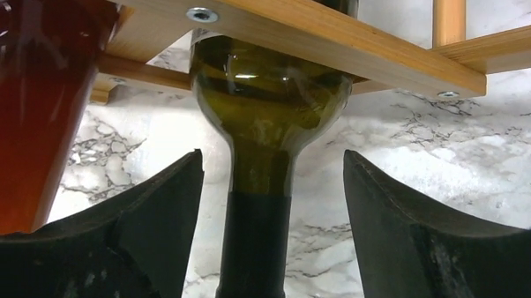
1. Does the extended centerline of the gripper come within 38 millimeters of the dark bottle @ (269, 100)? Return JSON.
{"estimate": true}
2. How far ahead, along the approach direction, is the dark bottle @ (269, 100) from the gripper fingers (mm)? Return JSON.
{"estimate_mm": 10}
